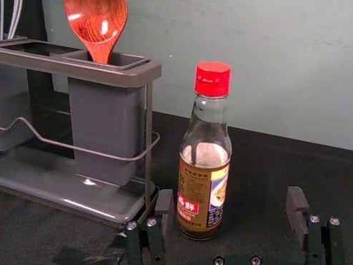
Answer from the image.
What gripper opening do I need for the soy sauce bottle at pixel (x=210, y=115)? Around 4.7 cm across.
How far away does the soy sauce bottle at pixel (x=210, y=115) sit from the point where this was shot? That's 24.2 cm.
